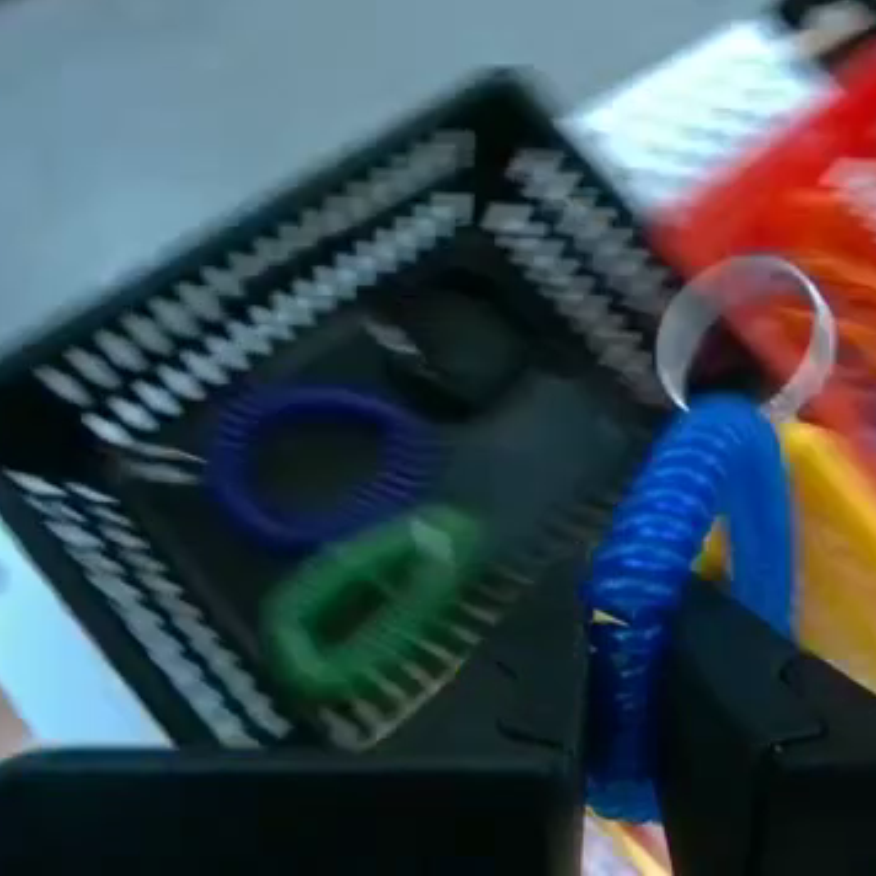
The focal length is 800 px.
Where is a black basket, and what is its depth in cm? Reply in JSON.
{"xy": [466, 207], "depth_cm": 22.9}
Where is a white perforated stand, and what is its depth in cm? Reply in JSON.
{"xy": [685, 116], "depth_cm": 27.7}
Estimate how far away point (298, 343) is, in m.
0.219
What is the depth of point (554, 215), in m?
0.218
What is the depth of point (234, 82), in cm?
133.1
